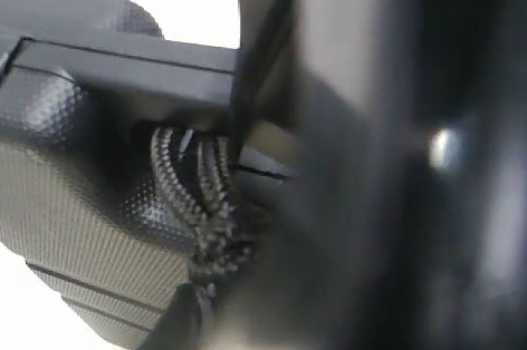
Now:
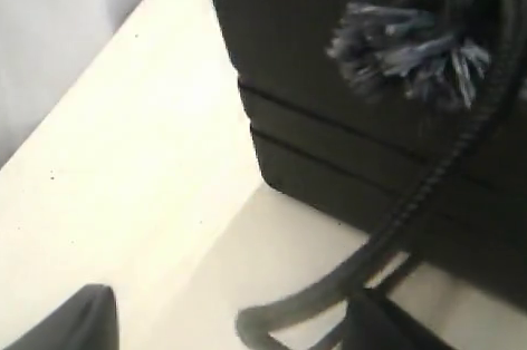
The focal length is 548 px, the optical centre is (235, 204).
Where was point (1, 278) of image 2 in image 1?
out of view
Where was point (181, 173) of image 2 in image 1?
[25, 339]
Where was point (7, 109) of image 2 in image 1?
out of view
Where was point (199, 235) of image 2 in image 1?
out of view
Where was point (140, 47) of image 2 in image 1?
out of view
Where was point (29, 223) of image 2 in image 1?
out of view
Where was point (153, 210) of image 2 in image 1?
out of view
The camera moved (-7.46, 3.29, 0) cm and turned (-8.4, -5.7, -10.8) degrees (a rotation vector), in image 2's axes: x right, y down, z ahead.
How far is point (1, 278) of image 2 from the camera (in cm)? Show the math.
In image 1: out of view, so can't triangulate
Depth ≈ 39.0 cm
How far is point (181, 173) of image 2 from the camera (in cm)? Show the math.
In image 1: (25, 339)
Lens distortion: small
Without the rotation = (25, 339) rotated by (8.4, 5.7, 10.8) degrees = (76, 219)
Shift in x = 76 - 181 = -105 px
Pixels from centre = 76 - 235 = -159 px
Depth = (focal length * move right - pixels from centre * move ahead) / shift = (548 * (-7.46) - (-159) * 0) / (-105) = (-4088.08 - 0) / (-105) = -4088.08 / (-105) = 38.9 cm
